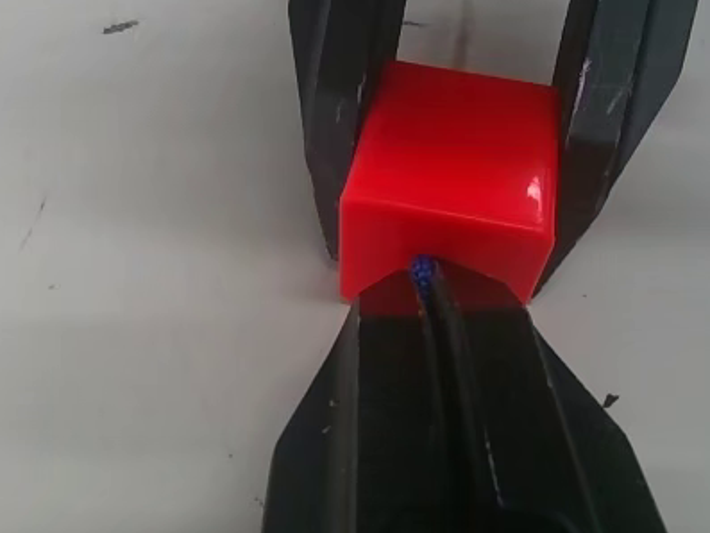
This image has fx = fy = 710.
Question: So how far is the surface at (473, 181) from the surface at (401, 56)?
Answer: roughly 5.8 cm

Question: How far away does the surface at (401, 56) sit from the point where this was shot?
Answer: roughly 14.4 cm

Question: Which one is less deep in the scene, the surface at (510, 428) or the surface at (115, 199)?
Answer: the surface at (510, 428)

